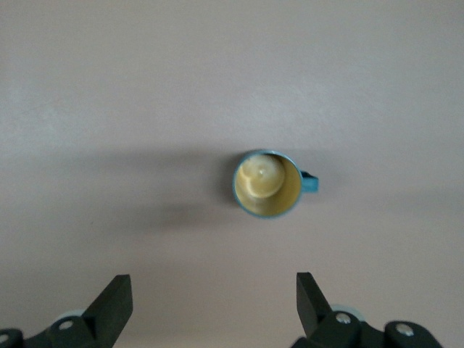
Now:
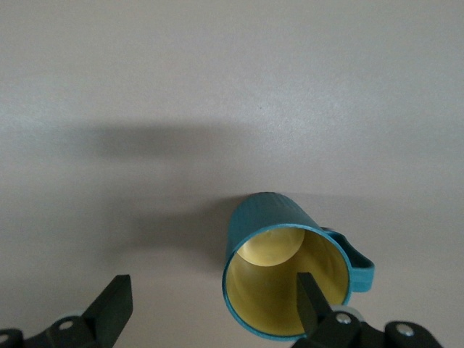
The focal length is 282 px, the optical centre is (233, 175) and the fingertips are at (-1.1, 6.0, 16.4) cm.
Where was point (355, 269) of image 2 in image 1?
[304, 178]
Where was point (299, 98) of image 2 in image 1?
[276, 89]
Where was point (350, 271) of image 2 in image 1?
[302, 181]
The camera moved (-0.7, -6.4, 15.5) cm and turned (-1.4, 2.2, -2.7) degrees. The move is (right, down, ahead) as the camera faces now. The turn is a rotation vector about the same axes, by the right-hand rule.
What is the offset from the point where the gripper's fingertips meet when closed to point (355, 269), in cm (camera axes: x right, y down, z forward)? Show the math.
Match in image 1: (304, 178)
Lens distortion: small
With the camera's turn undone = (304, 178) rotated by (1.4, -2.2, 2.7) degrees = (293, 174)
Parallax in y = 174 - 269 = -95 px
Pixels from centre = 174 - 175 = -1 px
Depth = (focal length * move down - pixels from centre * move ahead) / parallax = (282 * (-6.4) - (-1) * 15.5) / (-95) = (-1804.8 - (-15.5)) / (-95) = -1789.3 / (-95) = 18.8 cm
Right of the camera = (x - centre x) * depth / focal length = (355 - 233) * 18.8 / 282 = 8.1 cm
Down from the camera = (y - centre y) * depth / focal length = (269 - 175) * 18.8 / 282 = 6.3 cm
From the fingertips = (right, down, depth) - fingertips = (8.1, 6.3, 18.8) - (-1.1, 6.0, 16.4) = (9.2, 0.3, 2.4) cm
Between the fingers? no
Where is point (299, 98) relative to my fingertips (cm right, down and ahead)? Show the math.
Match in image 1: (276, 89)
Lens distortion: small
With the camera's turn undone = (276, 89) rotated by (1.4, -2.2, 2.7) degrees = (269, 84)
Parallax in x = 269 - 299 = -30 px
Pixels from centre = 269 - 233 = 36 px
Depth = (focal length * move right - pixels from centre * move ahead) / parallax = (282 * (-0.7) - 36 * 15.5) / (-30) = (-197.4 - 558) / (-30) = -755.4 / (-30) = 25.2 cm
Right of the camera = (x - centre x) * depth / focal length = (299 - 233) * 25.2 / 282 = 5.9 cm
Down from the camera = (y - centre y) * depth / focal length = (98 - 175) * 25.2 / 282 = -6.9 cm
From the fingertips = (right, down, depth) - fingertips = (5.9, -6.9, 25.2) - (-1.1, 6.0, 16.4) = (7.0, -12.9, 8.8) cm
Between the fingers? no
